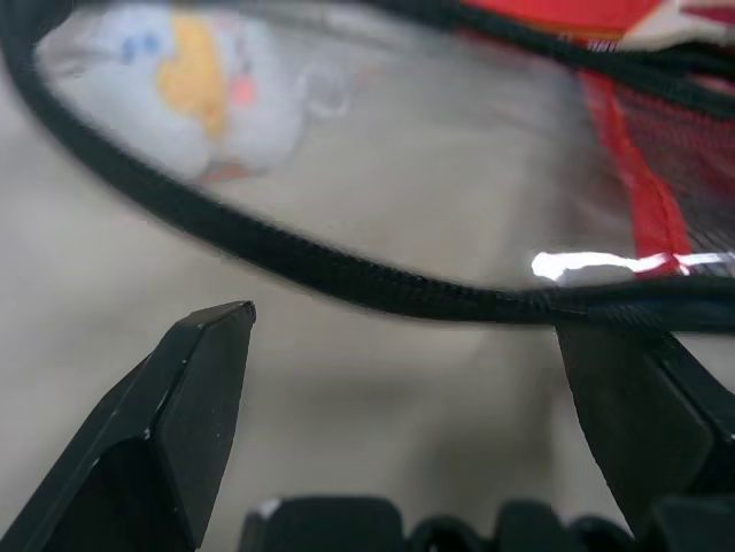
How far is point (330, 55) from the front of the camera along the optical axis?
19.1 cm

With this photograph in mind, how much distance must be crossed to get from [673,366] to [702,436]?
0.43 inches

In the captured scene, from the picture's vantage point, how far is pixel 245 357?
9.0 cm

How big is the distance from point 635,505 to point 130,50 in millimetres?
157

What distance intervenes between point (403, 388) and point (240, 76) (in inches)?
4.08

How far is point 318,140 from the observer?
0.16 meters

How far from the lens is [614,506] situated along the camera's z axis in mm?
87

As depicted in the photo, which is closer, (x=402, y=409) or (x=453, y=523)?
(x=453, y=523)

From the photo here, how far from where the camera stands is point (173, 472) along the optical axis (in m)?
0.06

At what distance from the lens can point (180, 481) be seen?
0.209 feet

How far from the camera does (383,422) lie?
0.10 m

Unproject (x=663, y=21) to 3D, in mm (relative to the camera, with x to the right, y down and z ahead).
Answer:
(125, -111, 187)

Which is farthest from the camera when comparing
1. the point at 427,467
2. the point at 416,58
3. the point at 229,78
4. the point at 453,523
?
the point at 416,58

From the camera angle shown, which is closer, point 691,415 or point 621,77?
point 691,415

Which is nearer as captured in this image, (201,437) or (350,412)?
(201,437)

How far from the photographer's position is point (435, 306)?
6.5 centimetres

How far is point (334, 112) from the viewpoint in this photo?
0.556ft

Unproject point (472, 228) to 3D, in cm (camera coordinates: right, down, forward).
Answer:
(3.1, -1.6, 13.5)

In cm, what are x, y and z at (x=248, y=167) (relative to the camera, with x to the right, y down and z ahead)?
(-3.9, -3.8, 14.8)

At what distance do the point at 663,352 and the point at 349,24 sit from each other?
195 millimetres

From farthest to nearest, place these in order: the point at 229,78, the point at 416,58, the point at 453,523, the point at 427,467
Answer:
the point at 416,58
the point at 229,78
the point at 427,467
the point at 453,523

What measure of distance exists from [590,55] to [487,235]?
3.81 inches

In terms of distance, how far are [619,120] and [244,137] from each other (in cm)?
12.7
